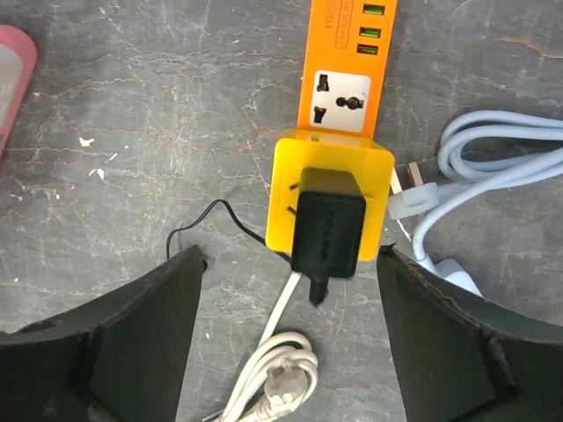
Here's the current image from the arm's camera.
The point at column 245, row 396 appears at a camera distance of 31.2 cm.
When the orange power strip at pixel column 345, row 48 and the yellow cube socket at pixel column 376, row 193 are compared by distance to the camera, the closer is the yellow cube socket.
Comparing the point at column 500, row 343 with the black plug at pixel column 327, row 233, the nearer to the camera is the point at column 500, row 343.
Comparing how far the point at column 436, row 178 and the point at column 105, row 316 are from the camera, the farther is the point at column 436, row 178.
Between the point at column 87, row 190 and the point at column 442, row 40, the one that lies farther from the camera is the point at column 87, row 190.
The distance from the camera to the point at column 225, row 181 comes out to 28.6 cm.
